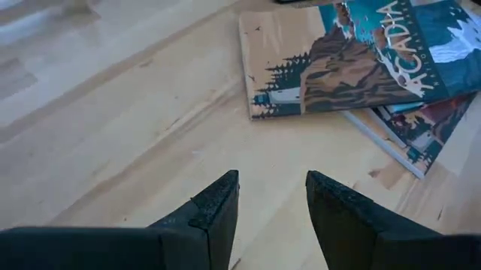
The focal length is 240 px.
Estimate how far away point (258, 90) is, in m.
0.270
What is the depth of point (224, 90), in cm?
27.6
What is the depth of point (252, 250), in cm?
20.4
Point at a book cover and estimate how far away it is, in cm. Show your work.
Position in the image: (411, 135)
Edge pixels: (410, 112), (419, 177)
Size in pixels = sqrt((419 - 410)^2 + (177 - 112)^2) = 66 px
Actual size ≈ 7.5 cm
Depth = focal length * actual size / size in pixels = 240 * 7.5 / 66 = 27.3 cm
